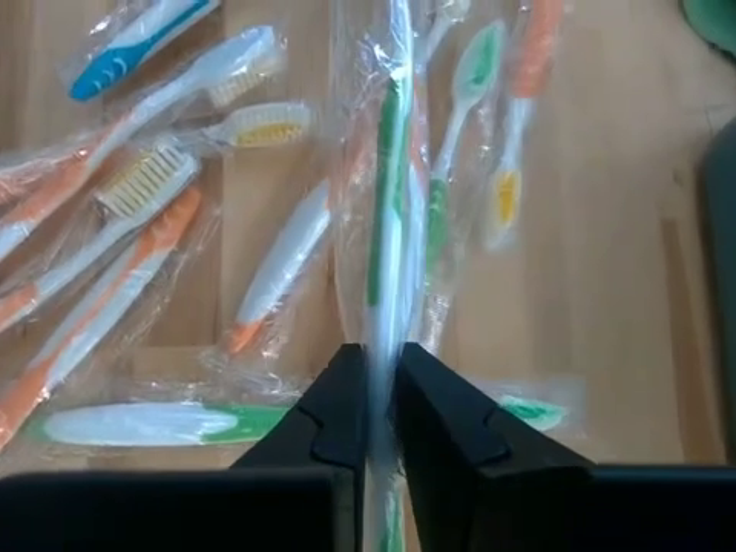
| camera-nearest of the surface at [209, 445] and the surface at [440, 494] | the surface at [440, 494] |
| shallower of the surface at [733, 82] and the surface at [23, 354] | the surface at [23, 354] |
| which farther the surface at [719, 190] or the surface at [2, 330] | the surface at [719, 190] |
